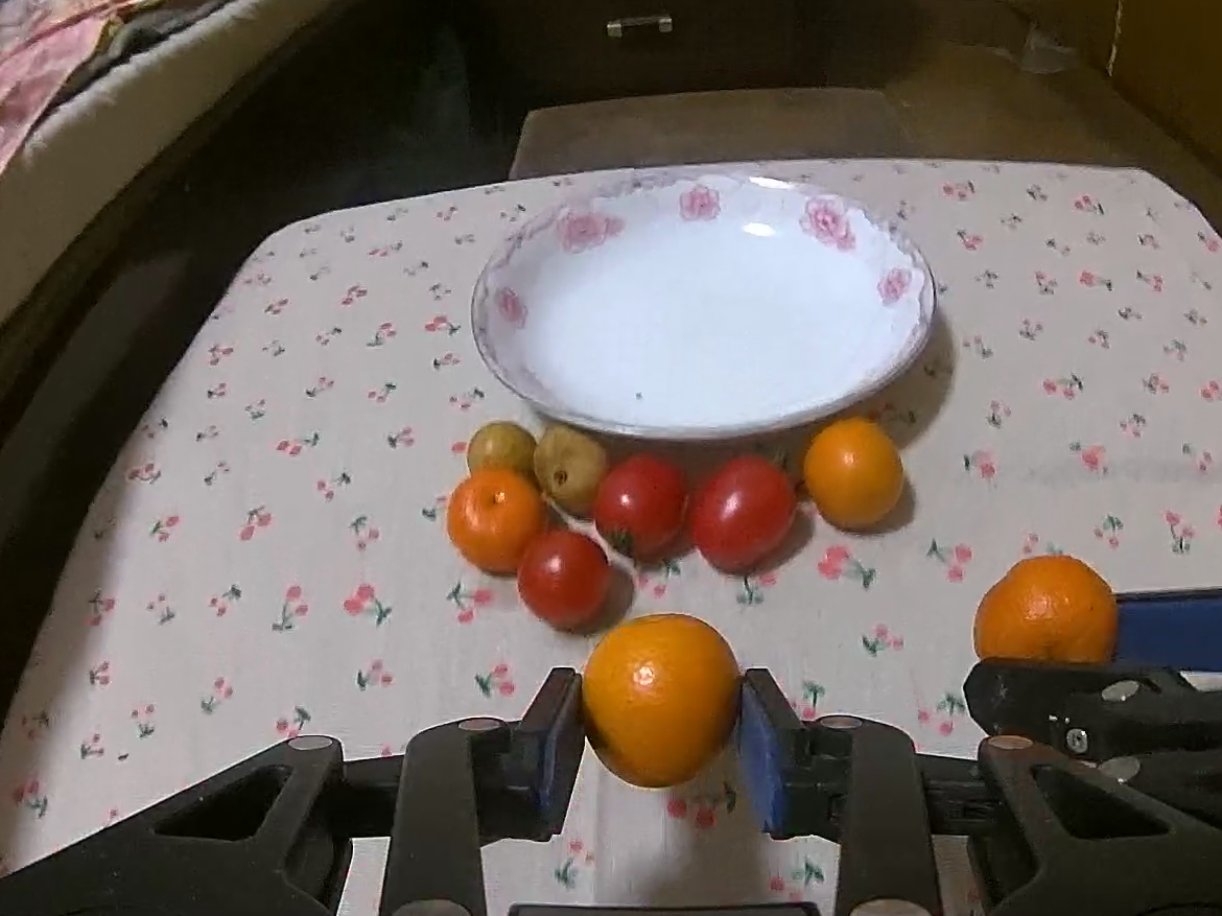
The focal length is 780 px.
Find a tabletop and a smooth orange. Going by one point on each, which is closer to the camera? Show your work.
Tabletop: pixel (1138, 309), depth ≈ 32.0 cm
Smooth orange: pixel (663, 696), depth ≈ 13.6 cm
Comparison: 13.6 < 32.0
Closer to the camera: smooth orange
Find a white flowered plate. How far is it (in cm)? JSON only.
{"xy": [501, 299], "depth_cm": 31.0}
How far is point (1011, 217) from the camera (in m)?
0.37
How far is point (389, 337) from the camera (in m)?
0.34
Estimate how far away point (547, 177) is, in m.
0.47
